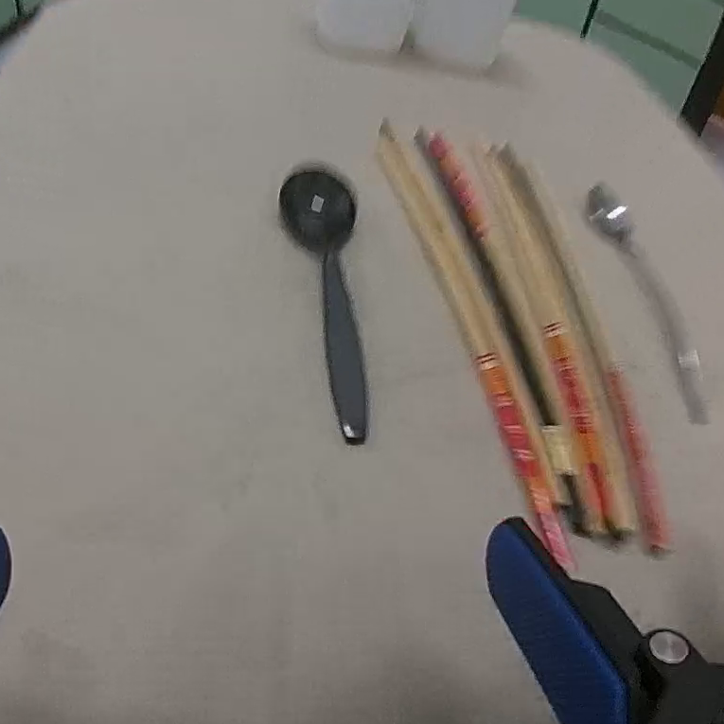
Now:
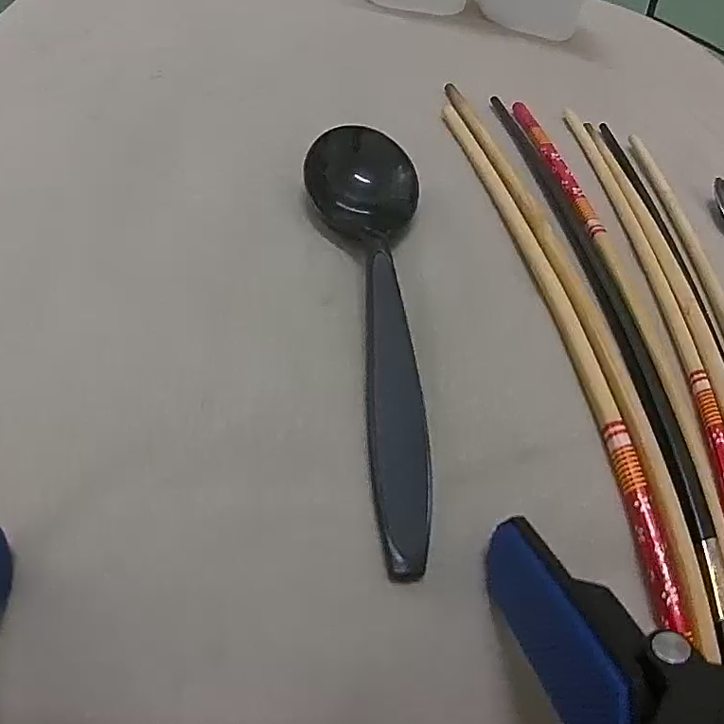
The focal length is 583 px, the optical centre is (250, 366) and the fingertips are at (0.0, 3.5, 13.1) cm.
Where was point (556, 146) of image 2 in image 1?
[462, 169]
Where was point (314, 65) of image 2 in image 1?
[278, 108]
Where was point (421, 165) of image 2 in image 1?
[358, 190]
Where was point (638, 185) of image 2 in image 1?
[525, 194]
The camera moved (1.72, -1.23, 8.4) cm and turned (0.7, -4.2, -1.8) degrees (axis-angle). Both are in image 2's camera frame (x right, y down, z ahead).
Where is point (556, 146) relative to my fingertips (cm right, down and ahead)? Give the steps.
In image 1: (462, 169)
Lens distortion: too large to triangulate
Depth by eye ~ 20.1 cm
Right of the camera ~ 12.4 cm
Down from the camera ~ -9.0 cm
From the fingertips = (right, down, depth) - fingertips = (12.4, -9.0, 20.1) - (0.0, 3.5, 13.1) = (12.4, -12.5, 7.0) cm
Would the fingertips close on that exact spot? no
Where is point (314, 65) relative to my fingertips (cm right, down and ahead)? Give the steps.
In image 1: (278, 108)
Lens distortion: too large to triangulate
Depth by eye ~ 23.4 cm
Right of the camera ~ 2.8 cm
Down from the camera ~ -13.4 cm
From the fingertips = (right, down, depth) - fingertips = (2.8, -13.4, 23.4) - (0.0, 3.5, 13.1) = (2.8, -16.9, 10.3) cm
Would the fingertips close on that exact spot? no
